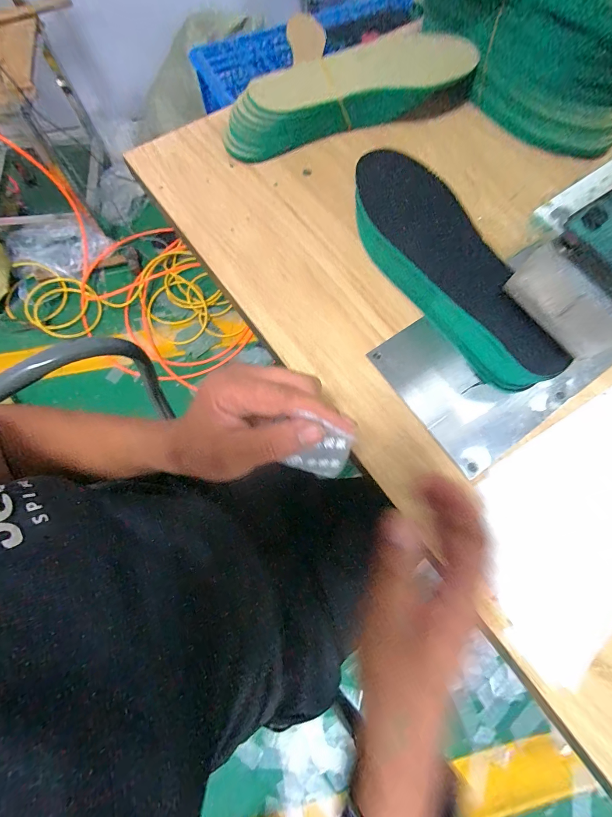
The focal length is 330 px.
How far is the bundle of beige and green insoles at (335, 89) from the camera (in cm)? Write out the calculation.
Opposite edges: (224, 134), (478, 50)
Actual span ≈ 31.1 cm
Span in pixels = √((478 - 224)² + (134 - 50)²) = 268 px
Distance from the camera = focal length · actual span / span in pixels = 330 · 31.1 / 268 = 38.3 cm
